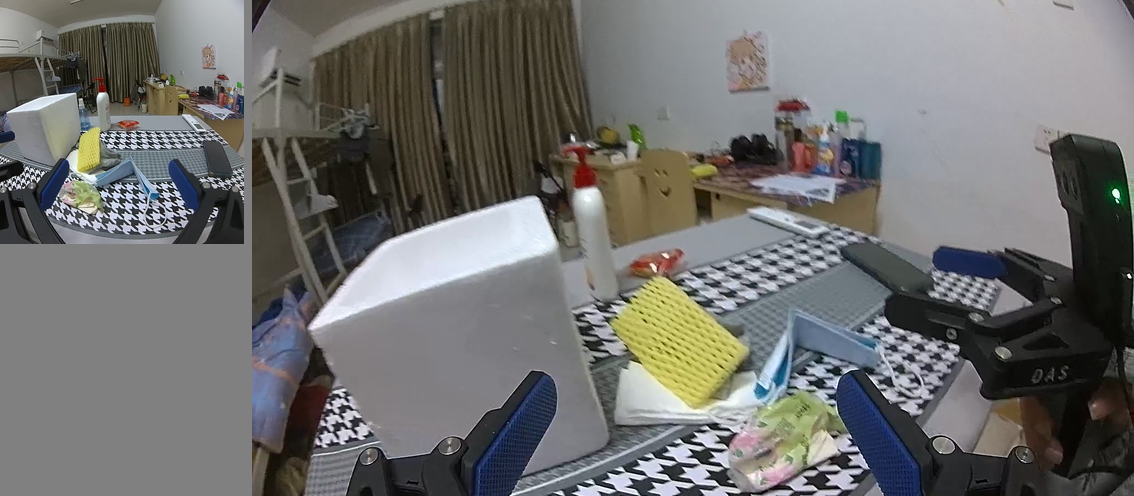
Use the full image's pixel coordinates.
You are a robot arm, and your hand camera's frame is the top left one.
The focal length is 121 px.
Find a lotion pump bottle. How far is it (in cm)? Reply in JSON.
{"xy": [103, 107], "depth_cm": 42.6}
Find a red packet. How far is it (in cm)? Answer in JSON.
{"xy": [128, 123], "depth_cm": 45.9}
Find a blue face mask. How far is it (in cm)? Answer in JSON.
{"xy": [128, 173], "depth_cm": 24.7}
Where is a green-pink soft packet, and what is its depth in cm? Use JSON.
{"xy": [81, 193], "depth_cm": 18.1}
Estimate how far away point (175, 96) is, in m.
1.011
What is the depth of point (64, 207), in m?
0.174
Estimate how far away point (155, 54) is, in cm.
321.6
